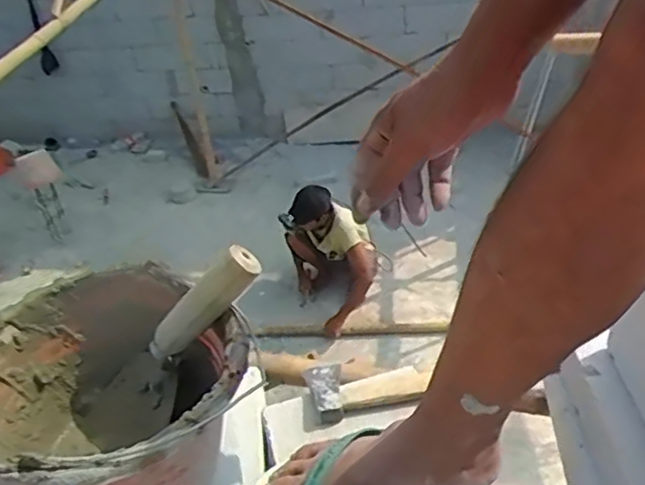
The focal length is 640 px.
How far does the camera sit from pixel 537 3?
42.4 cm

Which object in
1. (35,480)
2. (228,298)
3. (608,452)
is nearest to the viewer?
(35,480)

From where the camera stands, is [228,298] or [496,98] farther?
[228,298]

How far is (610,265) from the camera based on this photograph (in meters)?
0.416

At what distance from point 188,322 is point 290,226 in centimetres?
233.5

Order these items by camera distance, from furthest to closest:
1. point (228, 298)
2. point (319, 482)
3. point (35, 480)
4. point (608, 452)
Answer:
point (608, 452)
point (319, 482)
point (228, 298)
point (35, 480)

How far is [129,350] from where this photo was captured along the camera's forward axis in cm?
65.5

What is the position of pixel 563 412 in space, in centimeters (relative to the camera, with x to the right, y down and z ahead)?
(31.4, 22.1, 81.5)

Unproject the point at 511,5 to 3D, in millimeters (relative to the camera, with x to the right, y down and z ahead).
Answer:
(127, -159, 429)

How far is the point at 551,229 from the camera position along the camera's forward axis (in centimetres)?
42.9

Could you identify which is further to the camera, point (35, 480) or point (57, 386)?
point (57, 386)

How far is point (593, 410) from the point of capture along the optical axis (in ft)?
2.463

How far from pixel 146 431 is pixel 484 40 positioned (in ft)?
1.603

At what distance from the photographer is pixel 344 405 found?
0.733 m

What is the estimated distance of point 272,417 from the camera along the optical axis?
29.05 inches

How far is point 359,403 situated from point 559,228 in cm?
38.7

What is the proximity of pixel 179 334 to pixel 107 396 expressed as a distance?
15.5cm

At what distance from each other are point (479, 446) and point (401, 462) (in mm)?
76

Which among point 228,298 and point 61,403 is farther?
point 61,403

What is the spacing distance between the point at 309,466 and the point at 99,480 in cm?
26.4

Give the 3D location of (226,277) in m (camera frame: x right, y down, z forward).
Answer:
(-0.080, 0.029, 0.531)

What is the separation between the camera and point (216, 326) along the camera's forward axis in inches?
22.23

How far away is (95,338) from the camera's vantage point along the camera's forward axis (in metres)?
0.634
